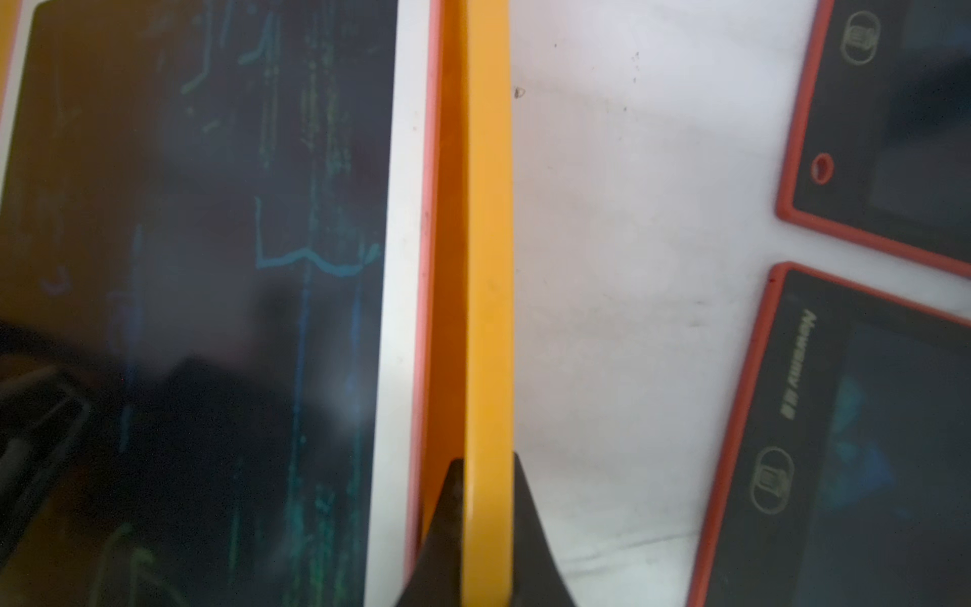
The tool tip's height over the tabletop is 1 inch.
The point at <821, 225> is 0 inches above the tabletop.
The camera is 5 inches above the tabletop.
